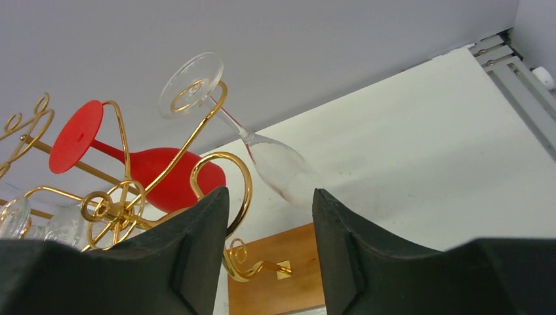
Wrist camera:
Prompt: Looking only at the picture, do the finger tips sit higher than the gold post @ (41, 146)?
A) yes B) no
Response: B) no

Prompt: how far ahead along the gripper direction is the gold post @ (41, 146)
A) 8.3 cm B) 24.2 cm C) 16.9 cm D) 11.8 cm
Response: C) 16.9 cm

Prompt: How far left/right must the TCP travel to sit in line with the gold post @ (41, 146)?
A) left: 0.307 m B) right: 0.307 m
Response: A) left: 0.307 m

